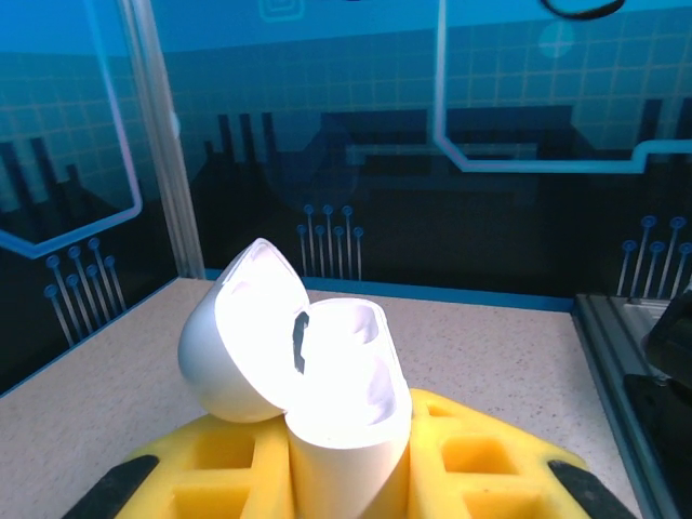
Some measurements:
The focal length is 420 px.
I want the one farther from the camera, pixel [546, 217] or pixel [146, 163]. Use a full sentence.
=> From the camera's viewpoint, the farther of pixel [546, 217] and pixel [146, 163] is pixel [146, 163].
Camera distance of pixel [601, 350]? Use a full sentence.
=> The distance from the camera to pixel [601, 350] comes out to 21.2 inches.
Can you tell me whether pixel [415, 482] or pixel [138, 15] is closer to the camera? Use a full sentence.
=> Looking at pixel [415, 482] and pixel [138, 15], the camera sits closer to pixel [415, 482].
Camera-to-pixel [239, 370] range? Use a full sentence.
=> Pixel [239, 370] sits 2.3 inches from the camera.
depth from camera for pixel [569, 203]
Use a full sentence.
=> Pixel [569, 203] sits 25.0 inches from the camera.
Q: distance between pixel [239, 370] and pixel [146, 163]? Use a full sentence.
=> The Euclidean distance from pixel [239, 370] to pixel [146, 163] measures 32.0 inches.
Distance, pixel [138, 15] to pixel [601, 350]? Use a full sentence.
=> The distance from pixel [138, 15] to pixel [601, 350] is 34.1 inches.
